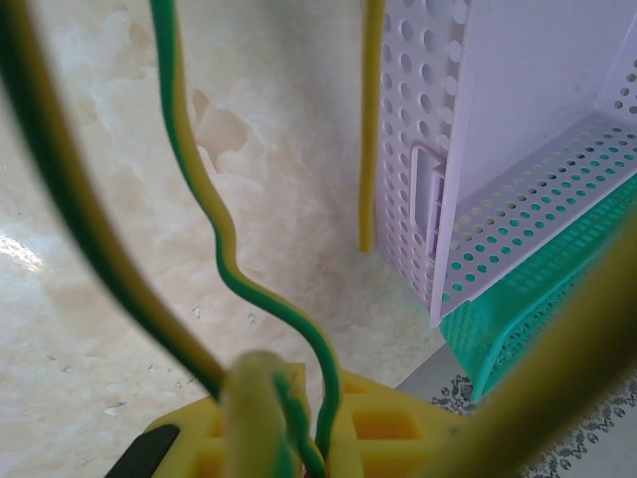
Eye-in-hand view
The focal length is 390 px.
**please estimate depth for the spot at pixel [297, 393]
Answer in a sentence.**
I'd estimate 7.7 cm.

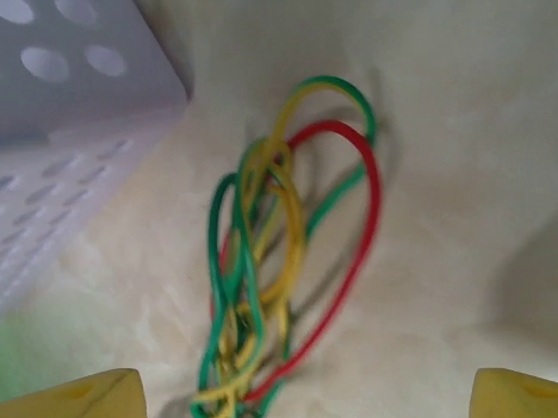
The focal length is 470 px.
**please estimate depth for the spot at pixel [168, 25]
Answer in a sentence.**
I'd estimate 13.1 cm.

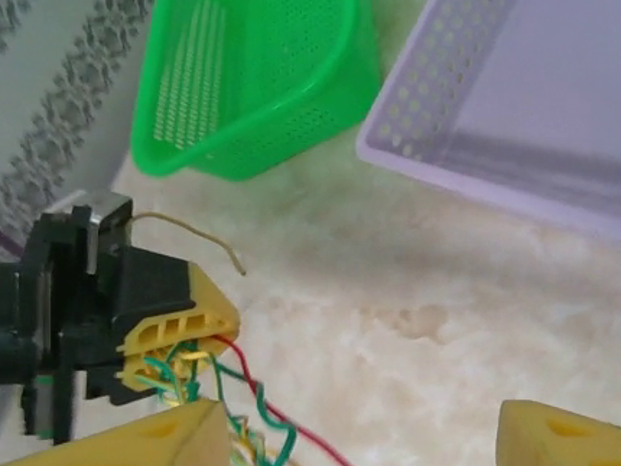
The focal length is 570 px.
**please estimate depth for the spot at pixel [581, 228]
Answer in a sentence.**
I'd estimate 26.9 cm.

